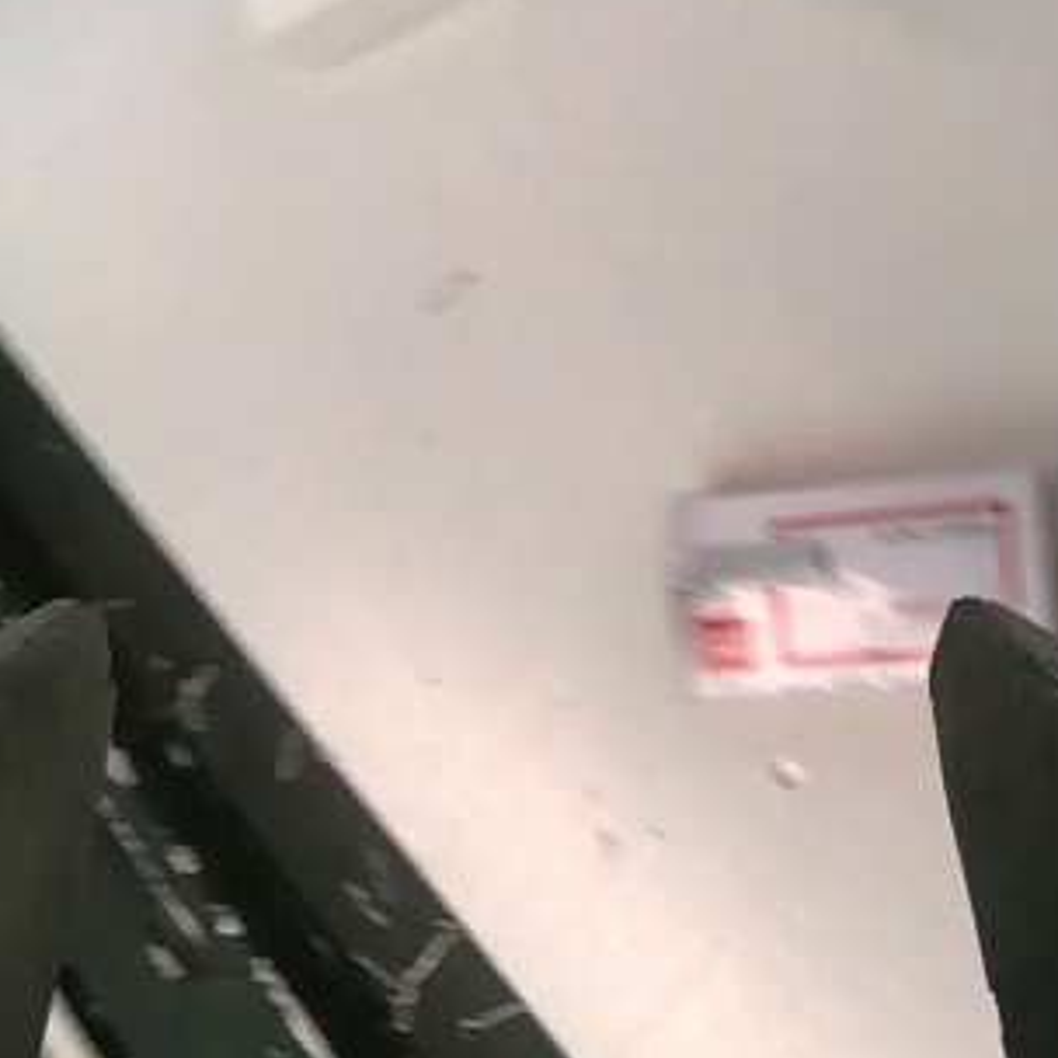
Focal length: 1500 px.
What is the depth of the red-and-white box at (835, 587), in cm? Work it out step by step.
Physical size ≈ 6.5 cm
Edges: (681, 601), (1052, 569)
Apparent size = sqrt((1052 - 681)^2 + (601 - 569)^2) = 372 px
Depth = focal length * physical size / apparent size = 1500 * 6.5 / 372 = 26.2 cm
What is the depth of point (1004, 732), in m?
0.127
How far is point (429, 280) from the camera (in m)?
0.331
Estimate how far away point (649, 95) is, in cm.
31.6
